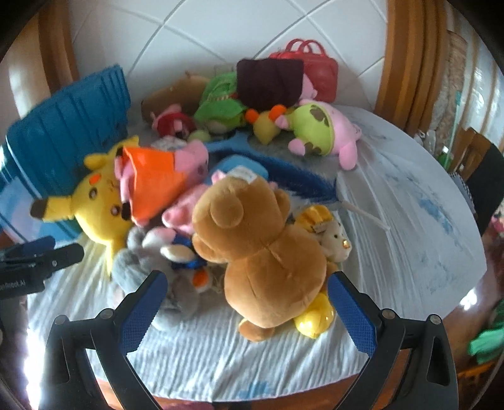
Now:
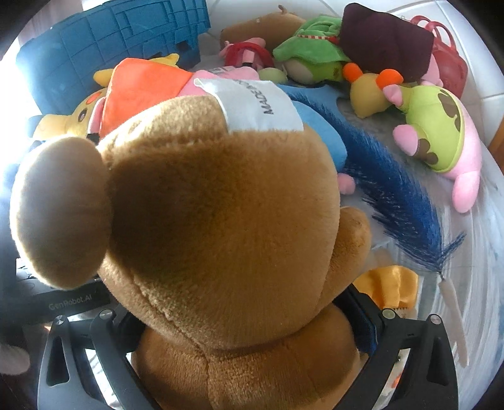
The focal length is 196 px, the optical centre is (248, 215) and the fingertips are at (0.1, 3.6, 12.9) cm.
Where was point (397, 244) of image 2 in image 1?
[310, 200]
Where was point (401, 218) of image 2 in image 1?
[306, 189]
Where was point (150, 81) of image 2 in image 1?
[154, 162]
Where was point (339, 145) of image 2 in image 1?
[263, 170]
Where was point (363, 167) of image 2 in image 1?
[278, 175]
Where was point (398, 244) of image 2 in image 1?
[310, 200]
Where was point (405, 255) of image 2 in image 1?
[315, 202]
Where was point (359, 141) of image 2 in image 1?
[271, 162]
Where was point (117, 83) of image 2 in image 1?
[138, 166]
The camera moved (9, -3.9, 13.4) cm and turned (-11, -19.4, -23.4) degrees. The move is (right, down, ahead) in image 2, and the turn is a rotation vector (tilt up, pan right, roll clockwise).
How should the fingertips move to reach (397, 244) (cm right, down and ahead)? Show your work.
Same point in image 1: (310, 200)
Lens distortion: too large to triangulate
Depth by eye ~ 12.5 cm
Right of the camera ~ 12.2 cm
Down from the camera ~ 2.4 cm
Offset = (right, down, depth) - fingertips = (12.2, 2.4, 12.5) - (0.1, 3.6, 12.9) = (12.1, -1.2, -0.4) cm
Would the fingertips close on that exact spot? no
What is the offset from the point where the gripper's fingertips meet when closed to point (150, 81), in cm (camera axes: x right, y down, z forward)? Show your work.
Same point in image 1: (154, 162)
Lens distortion: too large to triangulate
Depth by eye ~ 12.6 cm
Right of the camera ~ -8.6 cm
Down from the camera ~ -11.8 cm
Offset = (right, down, depth) - fingertips = (-8.6, -11.8, 12.6) - (0.1, 3.6, 12.9) = (-8.7, -15.4, -0.3) cm
Would the fingertips close on that exact spot? no
